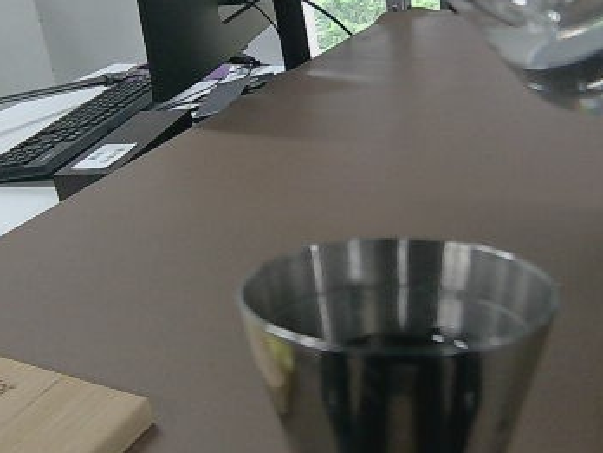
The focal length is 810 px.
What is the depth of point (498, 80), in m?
0.942
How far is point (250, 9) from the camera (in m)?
1.183
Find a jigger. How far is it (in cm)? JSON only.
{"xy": [399, 354], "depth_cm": 9.5}
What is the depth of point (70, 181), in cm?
94.4
